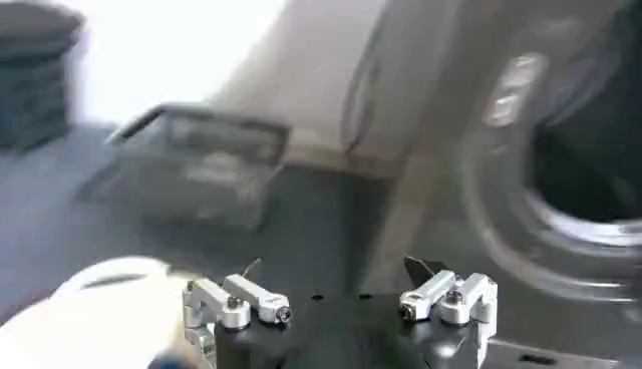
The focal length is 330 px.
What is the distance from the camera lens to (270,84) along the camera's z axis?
1.200 meters

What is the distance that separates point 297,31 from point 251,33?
6.15 inches

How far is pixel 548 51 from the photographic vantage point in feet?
1.200

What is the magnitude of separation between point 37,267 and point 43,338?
403 millimetres

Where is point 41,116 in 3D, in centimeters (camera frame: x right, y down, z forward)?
(-95.2, -24.4, 111.5)

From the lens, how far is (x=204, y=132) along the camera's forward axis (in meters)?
1.082

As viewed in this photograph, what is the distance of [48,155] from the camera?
44.54 inches

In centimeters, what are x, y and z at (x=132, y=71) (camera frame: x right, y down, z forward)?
(-69.0, -42.7, 120.0)

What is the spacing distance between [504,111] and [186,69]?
1108 mm

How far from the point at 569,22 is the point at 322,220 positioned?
0.877m

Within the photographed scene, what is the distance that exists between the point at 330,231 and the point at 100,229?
2.183ft

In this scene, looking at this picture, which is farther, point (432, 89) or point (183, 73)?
point (183, 73)

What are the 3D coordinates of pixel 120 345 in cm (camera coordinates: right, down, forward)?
(-32.4, 25.3, 52.9)

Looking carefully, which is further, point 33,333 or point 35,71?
point 35,71

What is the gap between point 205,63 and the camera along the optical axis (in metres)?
1.172

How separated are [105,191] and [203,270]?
1.525ft

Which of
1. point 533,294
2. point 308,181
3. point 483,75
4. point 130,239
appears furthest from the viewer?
point 308,181

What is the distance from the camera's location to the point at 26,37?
37.23 inches

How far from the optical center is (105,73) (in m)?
1.209

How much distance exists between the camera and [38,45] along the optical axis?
3.245 ft

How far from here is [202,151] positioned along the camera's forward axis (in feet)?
3.600

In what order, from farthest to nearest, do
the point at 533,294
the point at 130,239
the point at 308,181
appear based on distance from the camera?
the point at 308,181
the point at 130,239
the point at 533,294

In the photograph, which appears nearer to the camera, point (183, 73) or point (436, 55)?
point (436, 55)
